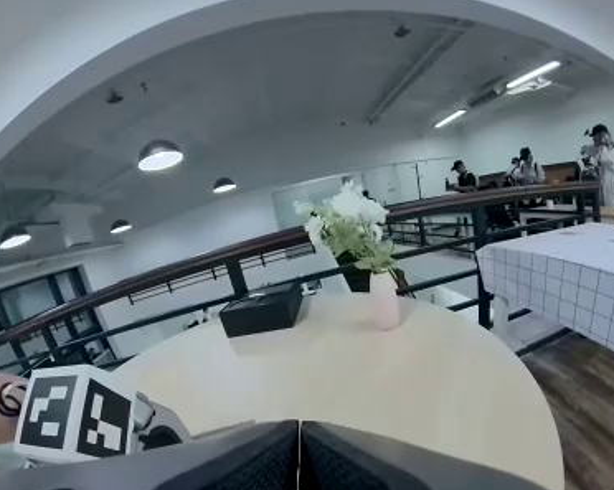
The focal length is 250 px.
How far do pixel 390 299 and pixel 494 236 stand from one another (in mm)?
1044

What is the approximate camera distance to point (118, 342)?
4.305 metres

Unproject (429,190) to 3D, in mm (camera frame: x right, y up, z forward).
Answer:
(2869, 1364, 5654)

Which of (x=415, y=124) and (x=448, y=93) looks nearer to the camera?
(x=448, y=93)

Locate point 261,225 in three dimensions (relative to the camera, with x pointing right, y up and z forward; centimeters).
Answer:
(-97.0, 43.9, 539.1)

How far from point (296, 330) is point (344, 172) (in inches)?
209.13

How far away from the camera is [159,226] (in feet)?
16.725

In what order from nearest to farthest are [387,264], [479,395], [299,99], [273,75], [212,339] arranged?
[479,395] → [387,264] → [212,339] → [273,75] → [299,99]

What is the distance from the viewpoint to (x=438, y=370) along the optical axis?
0.325m

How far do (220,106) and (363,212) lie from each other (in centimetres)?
431.9

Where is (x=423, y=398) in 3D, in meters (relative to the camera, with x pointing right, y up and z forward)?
(0.162, -0.202, 0.277)

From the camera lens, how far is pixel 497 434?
7.26 inches

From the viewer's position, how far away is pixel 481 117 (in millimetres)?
4834

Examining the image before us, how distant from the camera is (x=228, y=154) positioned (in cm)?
513.8

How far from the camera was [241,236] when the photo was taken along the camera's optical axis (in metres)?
5.350

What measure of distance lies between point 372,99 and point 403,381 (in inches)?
219.64

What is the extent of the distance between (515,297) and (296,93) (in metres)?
4.417

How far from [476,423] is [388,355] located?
0.196 meters

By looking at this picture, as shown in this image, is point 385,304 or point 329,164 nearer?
point 385,304

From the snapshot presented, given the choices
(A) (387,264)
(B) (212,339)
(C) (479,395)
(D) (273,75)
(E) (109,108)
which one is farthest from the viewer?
(D) (273,75)

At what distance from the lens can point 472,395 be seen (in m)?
0.255

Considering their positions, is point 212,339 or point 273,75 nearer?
point 212,339

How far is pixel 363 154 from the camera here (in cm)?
551.6
